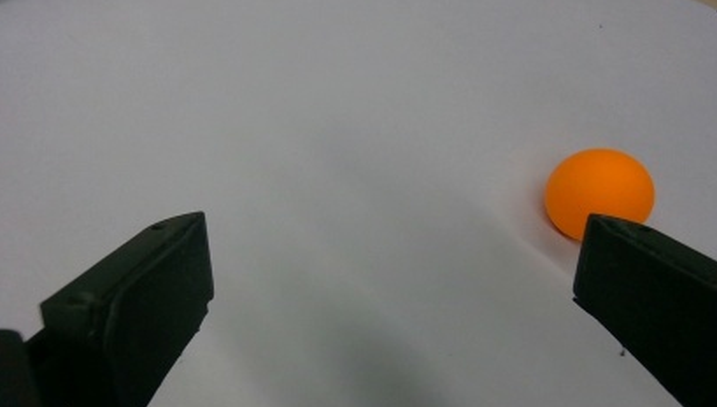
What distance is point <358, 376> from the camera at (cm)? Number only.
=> 14.3
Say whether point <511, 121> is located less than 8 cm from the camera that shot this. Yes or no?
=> No.
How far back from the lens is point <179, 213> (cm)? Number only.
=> 17.1
